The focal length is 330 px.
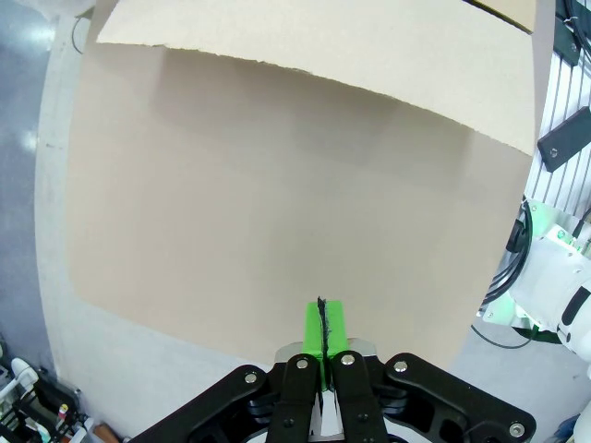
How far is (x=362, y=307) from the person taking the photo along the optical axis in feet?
1.331

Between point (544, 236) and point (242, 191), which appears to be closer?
point (242, 191)

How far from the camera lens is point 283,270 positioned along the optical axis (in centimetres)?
40.2

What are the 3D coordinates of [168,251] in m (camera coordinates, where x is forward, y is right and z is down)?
(0.412, -0.161, 0.035)

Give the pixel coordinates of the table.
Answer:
[232, 232]

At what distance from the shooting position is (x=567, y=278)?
372mm

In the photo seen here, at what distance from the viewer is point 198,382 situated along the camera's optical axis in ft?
5.178

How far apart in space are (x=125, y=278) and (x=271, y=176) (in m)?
0.259

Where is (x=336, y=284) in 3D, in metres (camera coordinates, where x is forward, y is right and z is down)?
(0.400, 0.053, 0.073)

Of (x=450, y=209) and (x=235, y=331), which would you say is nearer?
(x=450, y=209)

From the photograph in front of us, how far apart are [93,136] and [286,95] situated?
262 mm

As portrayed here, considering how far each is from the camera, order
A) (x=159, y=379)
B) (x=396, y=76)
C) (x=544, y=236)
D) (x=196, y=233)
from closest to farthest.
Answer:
(x=396, y=76) → (x=196, y=233) → (x=544, y=236) → (x=159, y=379)

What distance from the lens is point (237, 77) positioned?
1.132 feet

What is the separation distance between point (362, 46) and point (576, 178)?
1.803 feet

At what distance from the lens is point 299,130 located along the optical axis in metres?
0.355

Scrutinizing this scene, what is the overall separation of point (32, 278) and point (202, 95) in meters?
1.991

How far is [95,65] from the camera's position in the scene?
35.4 centimetres

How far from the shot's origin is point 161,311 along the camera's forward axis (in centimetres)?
44.1
